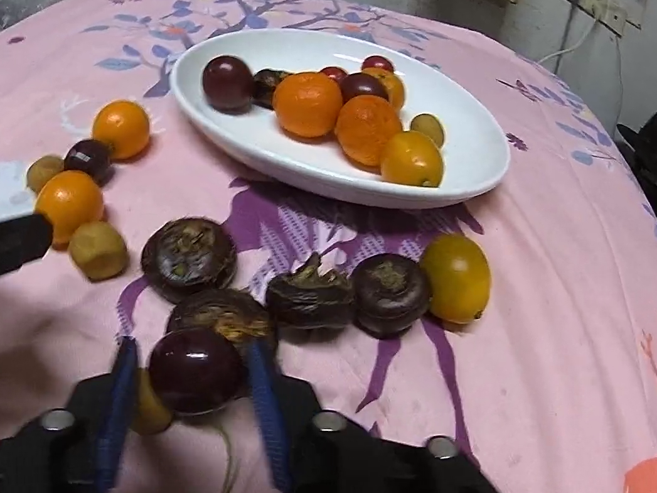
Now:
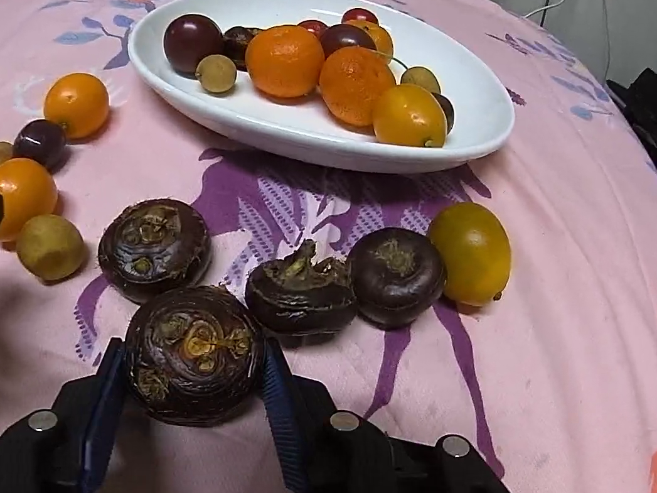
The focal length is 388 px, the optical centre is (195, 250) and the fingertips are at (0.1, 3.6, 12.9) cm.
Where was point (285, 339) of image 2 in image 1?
[295, 333]
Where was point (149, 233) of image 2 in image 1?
[187, 245]
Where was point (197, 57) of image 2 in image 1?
[231, 95]
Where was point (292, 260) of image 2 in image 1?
[303, 268]
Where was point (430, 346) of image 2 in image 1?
[416, 354]
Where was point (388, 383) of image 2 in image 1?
[379, 381]
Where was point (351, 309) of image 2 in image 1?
[351, 313]
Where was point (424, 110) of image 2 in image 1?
[424, 155]
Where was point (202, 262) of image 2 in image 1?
[229, 272]
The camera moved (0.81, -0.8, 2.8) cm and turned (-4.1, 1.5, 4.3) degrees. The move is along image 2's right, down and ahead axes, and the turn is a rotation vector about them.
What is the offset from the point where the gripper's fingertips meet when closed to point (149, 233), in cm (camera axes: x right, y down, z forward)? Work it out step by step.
Match in image 1: (187, 245)
Lens distortion: small
Corrected for the turn = (187, 245) rotated by (4.1, -1.5, -4.3) degrees = (175, 218)
Disparity in x = 175 - 149 = 26 px
Pixels from centre = 175 - 195 = -20 px
Depth = (focal length * move right - pixels from centre * move ahead) / disparity = (388 * 0.81 - (-20) * 2.8) / 26 = (314.28 - (-56)) / 26 = 370.28 / 26 = 14.2 cm
Right of the camera = (x - centre x) * depth / focal length = (149 - 195) * 14.2 / 388 = -1.7 cm
Down from the camera = (y - centre y) * depth / focal length = (233 - 250) * 14.2 / 388 = -0.6 cm
From the fingertips = (right, down, depth) - fingertips = (-1.7, -0.6, 14.2) - (0.1, 3.6, 12.9) = (-1.8, -4.2, 1.3) cm
Between the fingers? no
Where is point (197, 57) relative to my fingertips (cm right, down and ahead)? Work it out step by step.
Match in image 1: (231, 95)
Lens distortion: too large to triangulate
Depth: about 21.2 cm
Right of the camera: about 0.2 cm
Down from the camera: about -11.6 cm
From the fingertips = (right, down, depth) - fingertips = (0.2, -11.6, 21.2) - (0.1, 3.6, 12.9) = (0.1, -15.2, 8.3) cm
Between the fingers? no
